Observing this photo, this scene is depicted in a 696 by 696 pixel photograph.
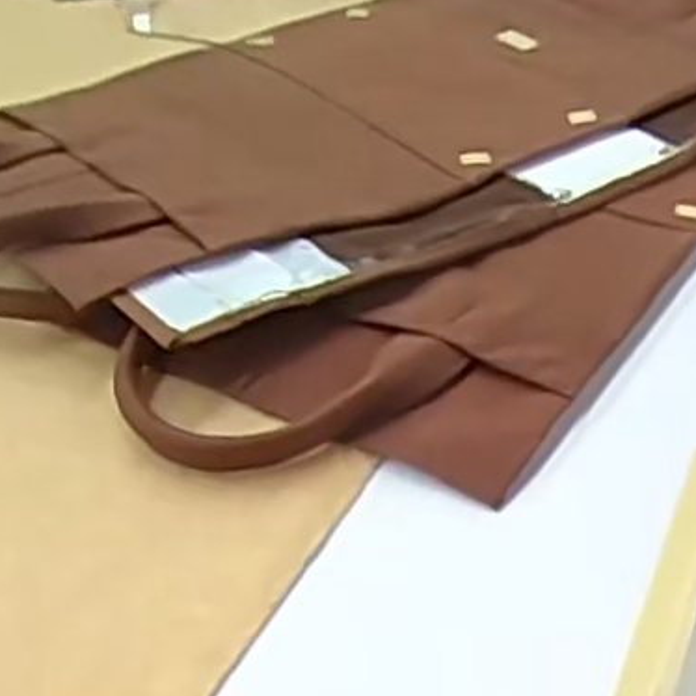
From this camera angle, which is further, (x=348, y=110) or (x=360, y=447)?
(x=348, y=110)

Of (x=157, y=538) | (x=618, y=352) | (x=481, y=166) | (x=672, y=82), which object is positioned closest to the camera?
(x=157, y=538)

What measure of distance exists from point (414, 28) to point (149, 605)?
45.1 cm

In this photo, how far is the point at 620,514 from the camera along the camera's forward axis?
0.43 m

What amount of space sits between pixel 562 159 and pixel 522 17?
168mm

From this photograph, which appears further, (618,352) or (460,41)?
(460,41)

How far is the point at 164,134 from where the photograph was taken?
24.40 inches

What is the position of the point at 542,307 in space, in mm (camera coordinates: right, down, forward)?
(82, -17, 508)

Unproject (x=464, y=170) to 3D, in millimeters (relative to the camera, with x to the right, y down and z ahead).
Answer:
(58, -88, 604)

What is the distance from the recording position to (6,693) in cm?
37.8

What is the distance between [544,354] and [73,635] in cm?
21.1

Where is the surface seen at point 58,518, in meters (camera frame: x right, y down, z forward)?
(-0.103, 0.061, 0.435)

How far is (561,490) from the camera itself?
17.10 inches

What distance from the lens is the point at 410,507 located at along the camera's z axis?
0.42 m

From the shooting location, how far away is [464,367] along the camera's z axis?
0.48m

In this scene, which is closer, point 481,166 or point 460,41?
point 481,166

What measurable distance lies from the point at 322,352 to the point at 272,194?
10.2 cm

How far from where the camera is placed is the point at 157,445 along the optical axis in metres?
0.45

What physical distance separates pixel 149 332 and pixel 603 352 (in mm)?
182

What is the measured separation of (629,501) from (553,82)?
315 millimetres

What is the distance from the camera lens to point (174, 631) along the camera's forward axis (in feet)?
1.29

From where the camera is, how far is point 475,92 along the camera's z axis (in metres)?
0.68

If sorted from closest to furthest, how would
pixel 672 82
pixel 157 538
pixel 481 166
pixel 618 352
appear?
1. pixel 157 538
2. pixel 618 352
3. pixel 481 166
4. pixel 672 82
